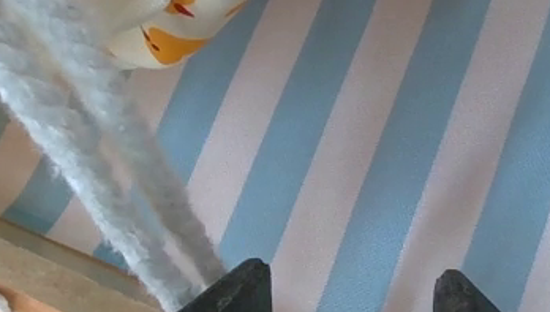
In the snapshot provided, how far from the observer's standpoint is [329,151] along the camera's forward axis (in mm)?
225

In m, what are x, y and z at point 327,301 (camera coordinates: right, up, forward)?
(0.017, -0.046, 0.211)

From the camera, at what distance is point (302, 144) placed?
22.9 centimetres

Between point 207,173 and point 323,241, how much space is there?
4.8cm

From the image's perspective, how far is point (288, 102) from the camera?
235 millimetres

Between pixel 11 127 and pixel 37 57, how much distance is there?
18.8 cm

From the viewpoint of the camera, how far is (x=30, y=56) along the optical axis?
88mm

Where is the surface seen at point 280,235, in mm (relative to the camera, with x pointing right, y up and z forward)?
(3, -26, 223)

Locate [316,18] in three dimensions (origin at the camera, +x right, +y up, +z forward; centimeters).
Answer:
(1.5, 4.7, 23.9)

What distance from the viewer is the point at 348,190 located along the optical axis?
21.9 centimetres

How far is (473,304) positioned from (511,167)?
101mm

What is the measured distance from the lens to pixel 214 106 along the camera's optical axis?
24.4 centimetres

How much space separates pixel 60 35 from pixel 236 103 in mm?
155

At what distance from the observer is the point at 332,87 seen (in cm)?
23.1

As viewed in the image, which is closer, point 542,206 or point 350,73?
point 542,206

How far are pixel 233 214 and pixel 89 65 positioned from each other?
0.472 ft

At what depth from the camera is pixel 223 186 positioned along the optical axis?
9.23 inches

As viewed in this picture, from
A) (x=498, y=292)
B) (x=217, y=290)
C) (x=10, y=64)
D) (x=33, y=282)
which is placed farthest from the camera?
(x=33, y=282)

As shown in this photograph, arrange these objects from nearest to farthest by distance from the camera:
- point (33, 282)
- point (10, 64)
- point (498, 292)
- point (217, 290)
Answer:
1. point (10, 64)
2. point (217, 290)
3. point (498, 292)
4. point (33, 282)

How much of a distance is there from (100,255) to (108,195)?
0.137m

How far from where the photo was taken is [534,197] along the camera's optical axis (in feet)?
0.642

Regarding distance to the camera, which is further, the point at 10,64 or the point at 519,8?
the point at 519,8
